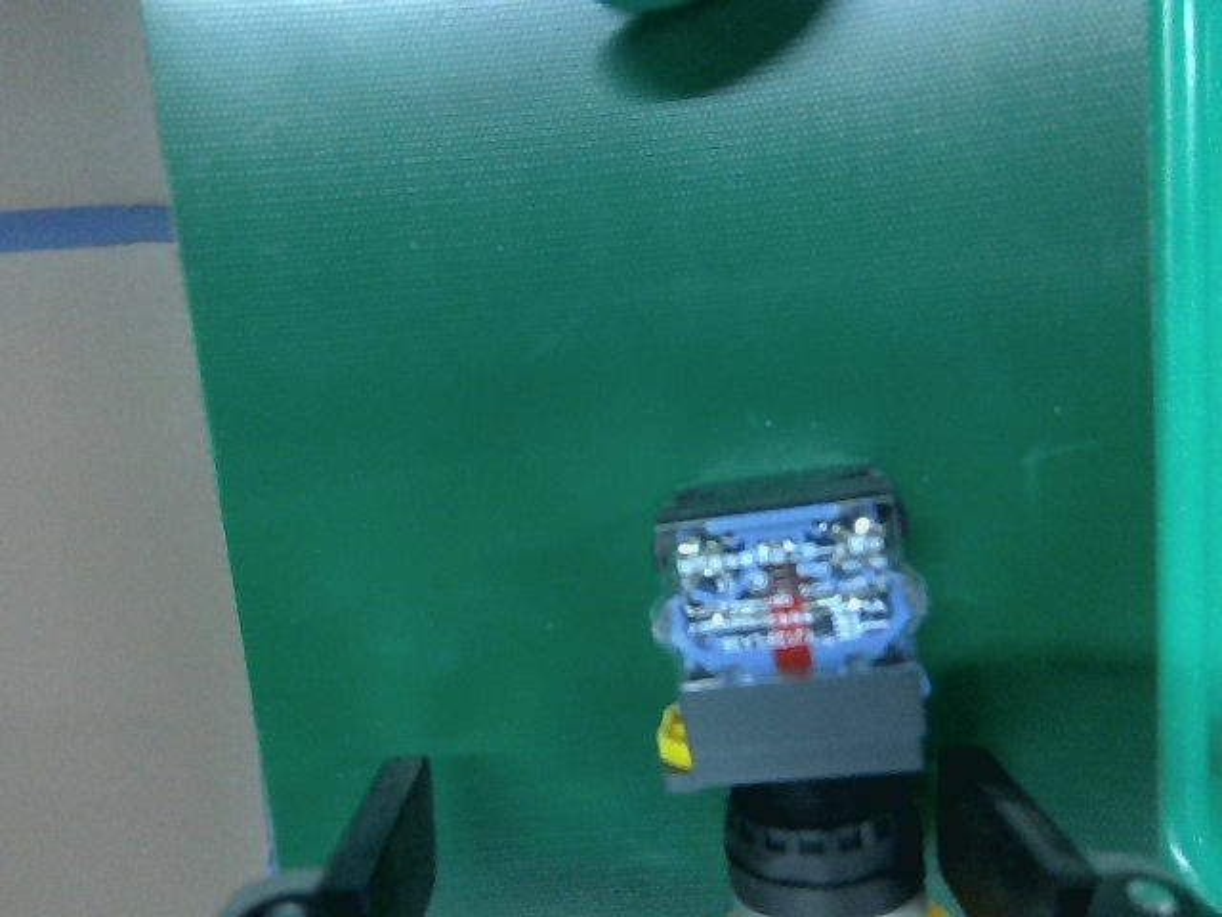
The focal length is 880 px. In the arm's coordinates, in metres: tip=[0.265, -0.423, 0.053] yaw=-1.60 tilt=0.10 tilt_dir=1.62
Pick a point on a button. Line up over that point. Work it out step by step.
Button: pixel (787, 633)
Spot straight below the gripper: (681, 784)
Offset right in the image ≈ 0.017 m
Offset up in the image ≈ 0.038 m
Image right, in the arm's axes = (cos(yaw), sin(yaw)) = (cos(-1.60), sin(-1.60)) = (-0.029, -1.000)
Image up, in the arm's axes = (-sin(yaw), cos(yaw)) = (1.000, -0.029)
Move = offset right × image right + offset up × image up = 0.017 × (-0.029, -1.000) + 0.038 × (1.000, -0.029) = (0.038, -0.018) m
Target = tip + move = (0.265, -0.423) + (0.038, -0.018) = (0.303, -0.441) m
Length of the move = √(0.038² + (-0.018)²) = 0.042 m
Lined up already (within 0.02 m)? 0.042 ≥ 0.02, so no
